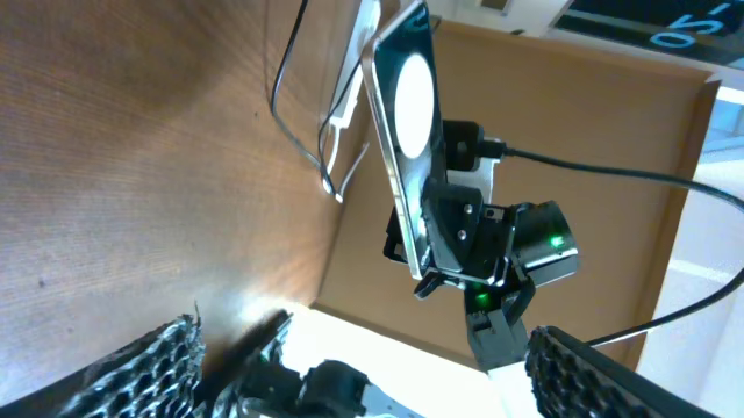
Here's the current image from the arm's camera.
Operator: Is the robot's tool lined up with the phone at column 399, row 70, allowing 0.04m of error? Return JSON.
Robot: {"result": false}
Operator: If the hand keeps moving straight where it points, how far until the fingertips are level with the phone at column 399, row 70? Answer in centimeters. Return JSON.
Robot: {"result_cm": 12.6}
